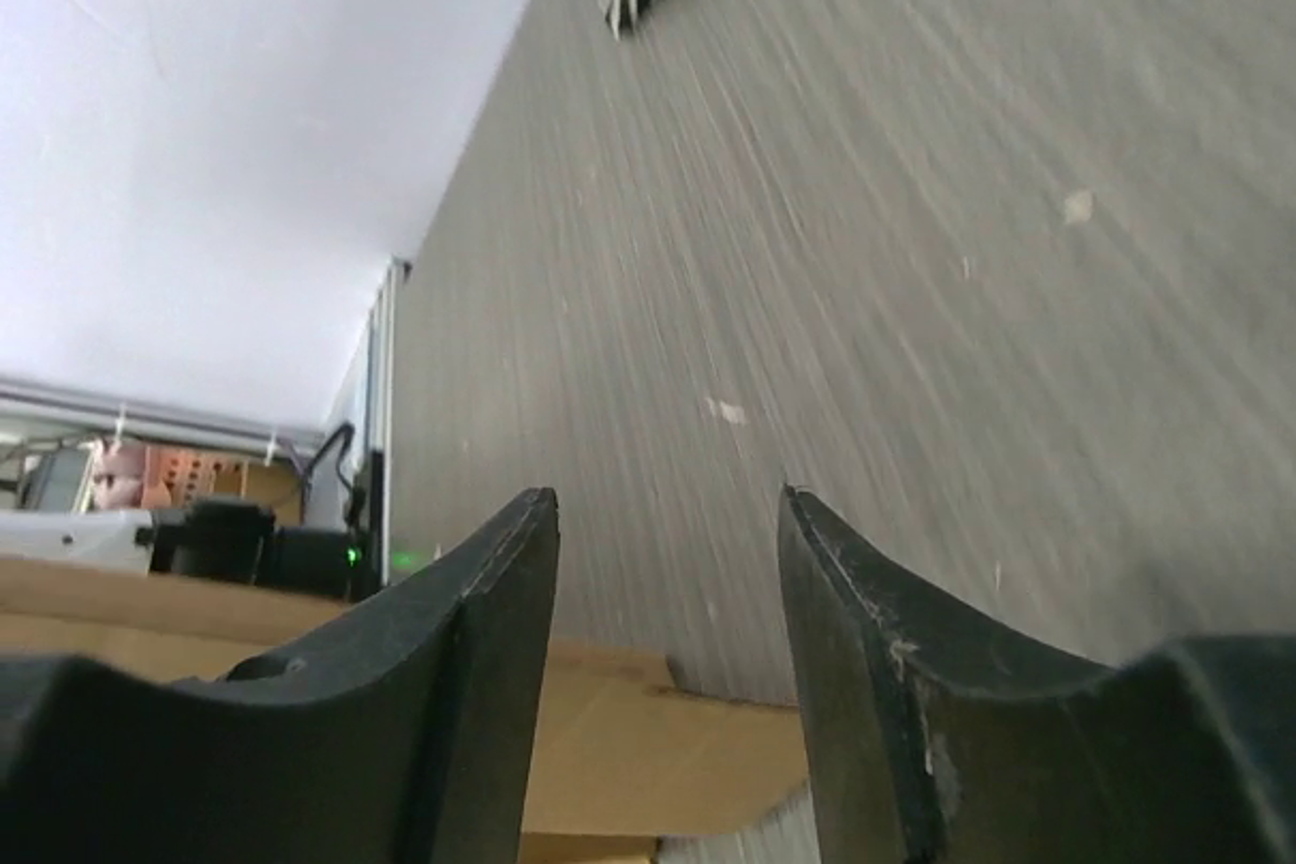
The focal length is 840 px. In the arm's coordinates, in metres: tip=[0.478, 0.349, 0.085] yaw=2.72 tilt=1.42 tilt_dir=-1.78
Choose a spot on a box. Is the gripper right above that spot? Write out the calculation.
Box: pixel (638, 762)
Spot straight below the gripper: (915, 558)
Offset right in the picture ≈ -0.056 m
Offset up in the picture ≈ -0.042 m
Picture right, in the arm's axes = (cos(yaw), sin(yaw)) = (cos(2.72), sin(2.72)) = (-0.912, 0.409)
Picture up, in the arm's axes = (-sin(yaw), cos(yaw)) = (-0.409, -0.912)
Move = offset right × picture right + offset up × picture up = -0.056 × (-0.912, 0.409) + (-0.042) × (-0.409, -0.912) = (0.068, 0.015) m
Goal = tip + move = (0.478, 0.349) + (0.068, 0.015) = (0.546, 0.364) m
Length of the move = √(0.068² + 0.015²) = 0.070 m
Lined up (within 0.02 m)? 0.070 ≥ 0.02, so no
